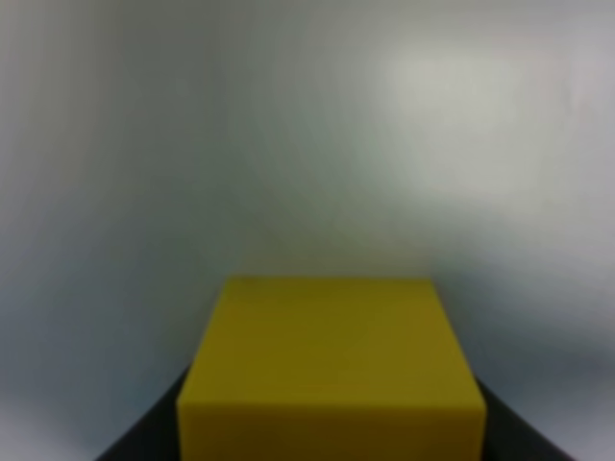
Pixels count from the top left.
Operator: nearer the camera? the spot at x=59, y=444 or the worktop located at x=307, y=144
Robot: the worktop located at x=307, y=144
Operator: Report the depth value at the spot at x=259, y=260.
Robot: about 10.7 cm
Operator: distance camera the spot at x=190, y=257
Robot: about 10.7 cm
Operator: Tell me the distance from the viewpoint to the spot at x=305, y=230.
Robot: about 10.5 cm
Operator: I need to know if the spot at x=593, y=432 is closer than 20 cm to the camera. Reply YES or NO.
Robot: YES
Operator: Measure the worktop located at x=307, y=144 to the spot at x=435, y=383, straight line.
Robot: about 4.4 cm
